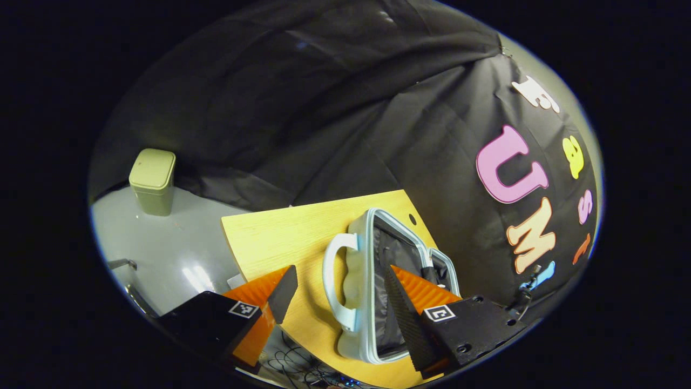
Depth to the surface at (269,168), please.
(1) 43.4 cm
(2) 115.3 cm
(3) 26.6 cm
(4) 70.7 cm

4

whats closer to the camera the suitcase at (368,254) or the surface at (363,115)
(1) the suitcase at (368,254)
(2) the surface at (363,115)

1

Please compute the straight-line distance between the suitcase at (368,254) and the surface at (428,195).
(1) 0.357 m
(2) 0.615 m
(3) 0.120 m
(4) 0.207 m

2

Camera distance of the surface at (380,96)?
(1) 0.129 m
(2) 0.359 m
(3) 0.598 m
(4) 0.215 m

3

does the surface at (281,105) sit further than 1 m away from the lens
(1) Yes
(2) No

2

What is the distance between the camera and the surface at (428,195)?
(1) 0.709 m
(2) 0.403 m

1

